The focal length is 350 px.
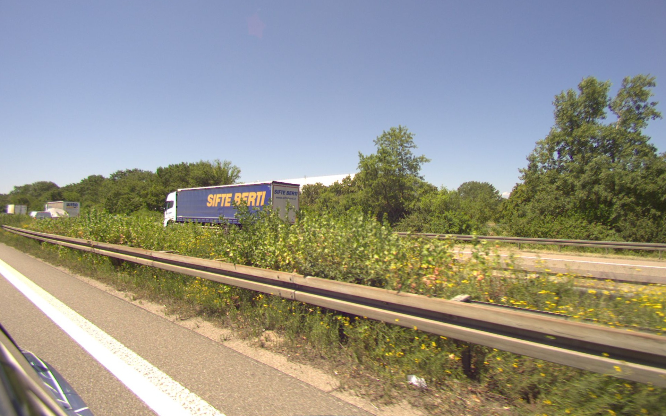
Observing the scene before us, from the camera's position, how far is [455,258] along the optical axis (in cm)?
346

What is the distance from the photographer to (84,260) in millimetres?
9853

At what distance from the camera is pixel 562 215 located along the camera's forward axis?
21.3 m

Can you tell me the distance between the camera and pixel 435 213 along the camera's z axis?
1053 inches

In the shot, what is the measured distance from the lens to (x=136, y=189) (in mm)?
78678

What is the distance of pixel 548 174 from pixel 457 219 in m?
6.31

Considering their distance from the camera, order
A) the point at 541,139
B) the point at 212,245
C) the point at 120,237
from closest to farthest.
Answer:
the point at 212,245, the point at 120,237, the point at 541,139

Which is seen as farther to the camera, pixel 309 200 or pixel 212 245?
pixel 309 200

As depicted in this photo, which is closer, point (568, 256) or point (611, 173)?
point (568, 256)

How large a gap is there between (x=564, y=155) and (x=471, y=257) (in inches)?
909

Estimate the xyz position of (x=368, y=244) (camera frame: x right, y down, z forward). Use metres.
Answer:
(0.51, 0.47, 4.41)

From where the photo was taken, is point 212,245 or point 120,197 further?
point 120,197

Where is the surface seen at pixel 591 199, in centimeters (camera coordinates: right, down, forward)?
(1560, -40, 2046)

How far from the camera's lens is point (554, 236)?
20866 mm

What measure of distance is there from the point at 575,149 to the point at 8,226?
36830 mm

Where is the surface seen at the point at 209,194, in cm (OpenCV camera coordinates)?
(-971, -99, 2840)

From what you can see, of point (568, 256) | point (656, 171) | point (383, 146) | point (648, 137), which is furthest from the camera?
point (383, 146)

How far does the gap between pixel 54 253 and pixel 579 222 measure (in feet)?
82.7

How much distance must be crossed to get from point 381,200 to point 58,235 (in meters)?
21.4

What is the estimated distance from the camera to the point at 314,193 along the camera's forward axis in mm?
23297

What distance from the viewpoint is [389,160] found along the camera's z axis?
2969cm

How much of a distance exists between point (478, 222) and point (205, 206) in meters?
21.5

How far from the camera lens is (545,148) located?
22.9m
